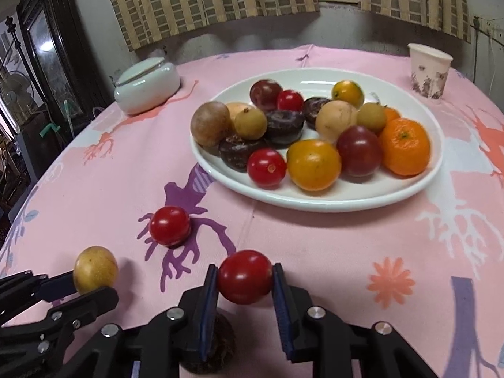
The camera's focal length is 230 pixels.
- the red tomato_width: 3 cm
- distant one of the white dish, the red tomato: the white dish
